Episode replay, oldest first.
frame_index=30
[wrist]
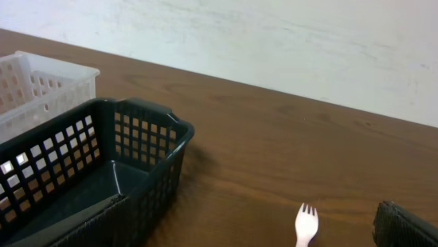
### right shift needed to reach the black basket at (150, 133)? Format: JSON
{"estimate": false}

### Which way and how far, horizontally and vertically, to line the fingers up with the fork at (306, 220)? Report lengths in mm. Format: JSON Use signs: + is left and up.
{"left_mm": -63, "up_mm": -156}

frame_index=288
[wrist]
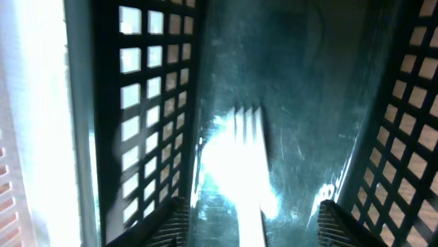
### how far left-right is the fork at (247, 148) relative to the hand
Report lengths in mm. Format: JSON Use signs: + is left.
{"left_mm": 3}

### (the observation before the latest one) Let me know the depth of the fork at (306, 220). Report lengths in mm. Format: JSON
{"estimate_mm": 301}

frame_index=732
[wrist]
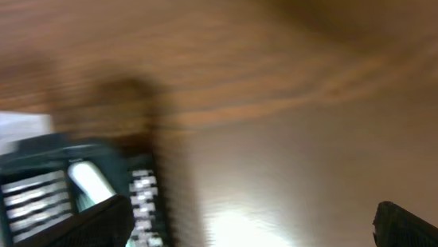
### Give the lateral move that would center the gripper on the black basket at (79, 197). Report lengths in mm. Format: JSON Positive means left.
{"left_mm": 207}

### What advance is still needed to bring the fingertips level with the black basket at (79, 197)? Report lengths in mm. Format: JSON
{"estimate_mm": 168}

